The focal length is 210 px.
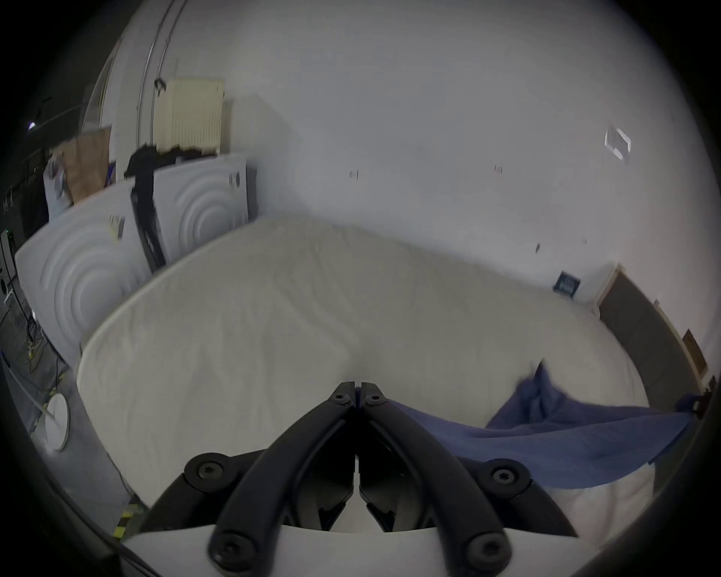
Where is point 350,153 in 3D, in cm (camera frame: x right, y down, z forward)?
(-4.8, -64.5, 88.1)

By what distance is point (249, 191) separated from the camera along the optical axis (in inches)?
45.00

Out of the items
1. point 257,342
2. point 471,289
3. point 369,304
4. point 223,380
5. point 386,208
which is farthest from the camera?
point 386,208

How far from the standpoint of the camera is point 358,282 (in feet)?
2.012

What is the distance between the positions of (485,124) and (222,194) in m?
1.253

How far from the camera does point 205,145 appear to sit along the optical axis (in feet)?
2.581

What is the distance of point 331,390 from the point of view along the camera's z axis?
33.6 cm

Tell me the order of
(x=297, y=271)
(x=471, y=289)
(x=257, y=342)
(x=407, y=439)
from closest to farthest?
(x=407, y=439) → (x=257, y=342) → (x=297, y=271) → (x=471, y=289)

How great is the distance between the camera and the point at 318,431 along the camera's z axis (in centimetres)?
6.4

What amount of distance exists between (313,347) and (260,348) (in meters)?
0.105

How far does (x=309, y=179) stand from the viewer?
1.008m

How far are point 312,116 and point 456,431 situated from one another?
128.0 cm

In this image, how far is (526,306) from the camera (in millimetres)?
655

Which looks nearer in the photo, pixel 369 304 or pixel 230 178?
pixel 369 304

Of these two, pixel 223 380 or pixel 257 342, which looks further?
pixel 257 342

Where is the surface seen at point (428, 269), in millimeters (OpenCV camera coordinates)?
(246, -72, 750)

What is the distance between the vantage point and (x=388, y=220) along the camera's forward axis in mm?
1003

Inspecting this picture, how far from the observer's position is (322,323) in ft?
1.496

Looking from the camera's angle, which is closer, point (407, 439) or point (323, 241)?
point (407, 439)

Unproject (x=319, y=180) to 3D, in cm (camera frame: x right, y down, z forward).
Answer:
(-21.6, -56.2, 99.7)

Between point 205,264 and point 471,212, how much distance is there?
1.078 meters

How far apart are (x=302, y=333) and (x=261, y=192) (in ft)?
3.570

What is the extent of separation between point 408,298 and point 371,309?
122 millimetres
